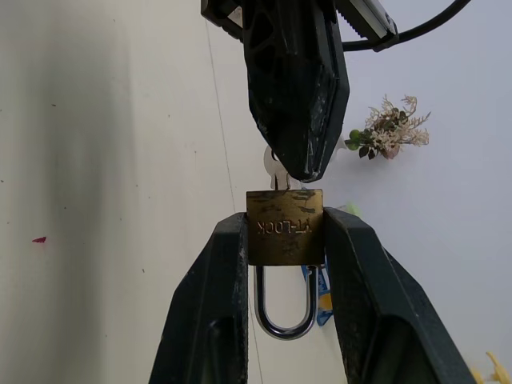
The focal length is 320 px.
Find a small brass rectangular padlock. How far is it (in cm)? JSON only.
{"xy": [285, 219], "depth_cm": 9.8}
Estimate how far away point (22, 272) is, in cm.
14.2
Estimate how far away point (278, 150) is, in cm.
11.1
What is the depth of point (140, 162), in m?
0.25
